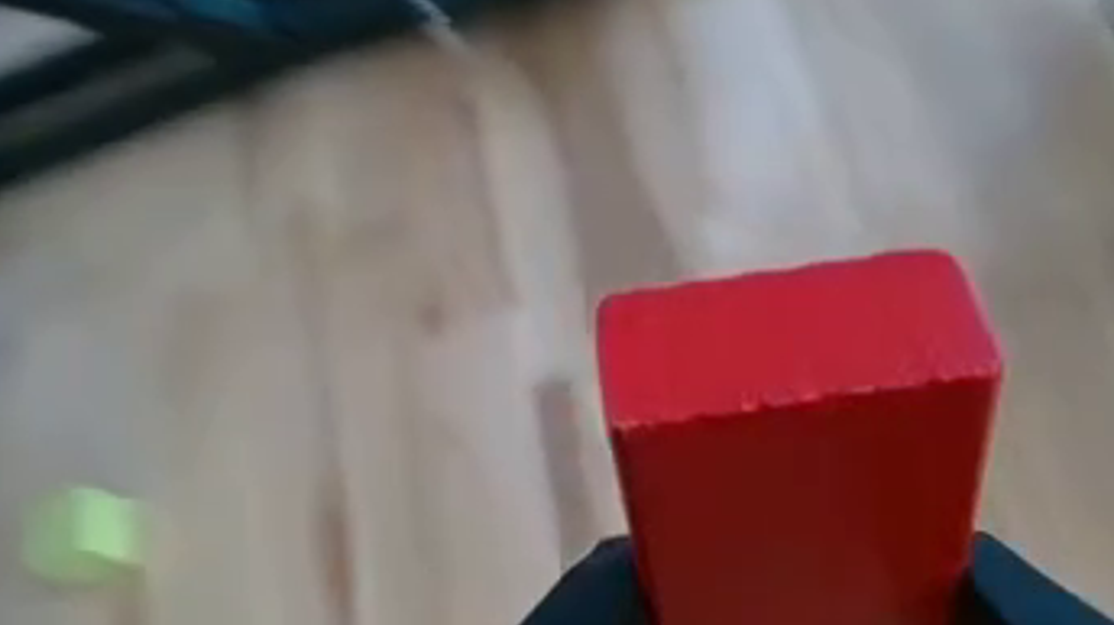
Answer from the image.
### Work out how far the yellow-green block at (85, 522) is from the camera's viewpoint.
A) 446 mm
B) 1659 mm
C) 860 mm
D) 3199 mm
A

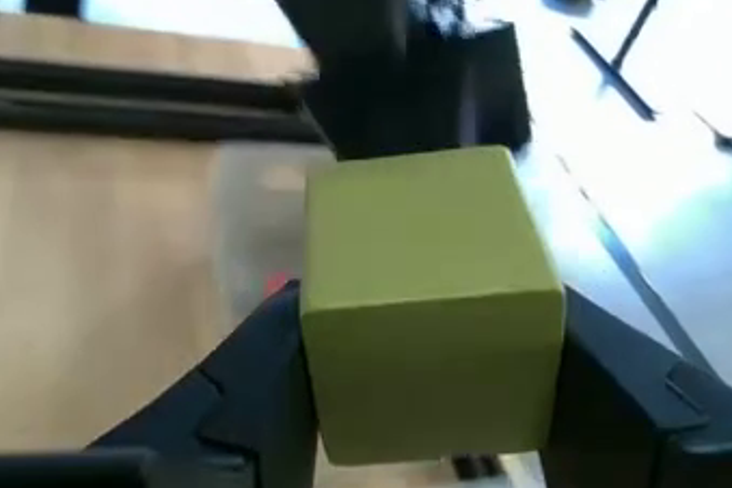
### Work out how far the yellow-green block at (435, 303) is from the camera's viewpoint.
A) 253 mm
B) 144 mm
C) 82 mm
C

